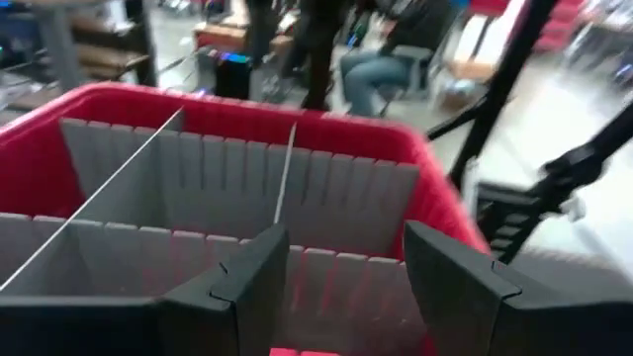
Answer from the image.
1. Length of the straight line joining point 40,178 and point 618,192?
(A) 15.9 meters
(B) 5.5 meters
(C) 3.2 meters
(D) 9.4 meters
(C) 3.2 meters
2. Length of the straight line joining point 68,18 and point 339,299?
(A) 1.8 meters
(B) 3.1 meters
(A) 1.8 meters
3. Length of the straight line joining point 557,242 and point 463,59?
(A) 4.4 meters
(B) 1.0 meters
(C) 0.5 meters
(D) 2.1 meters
(D) 2.1 meters
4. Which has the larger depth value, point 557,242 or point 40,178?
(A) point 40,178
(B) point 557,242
(B) point 557,242
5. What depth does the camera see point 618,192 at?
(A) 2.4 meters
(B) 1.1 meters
(A) 2.4 meters
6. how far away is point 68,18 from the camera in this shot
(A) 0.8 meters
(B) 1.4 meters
(B) 1.4 meters
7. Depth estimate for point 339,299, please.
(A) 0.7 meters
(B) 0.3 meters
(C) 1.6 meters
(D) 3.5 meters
(B) 0.3 meters
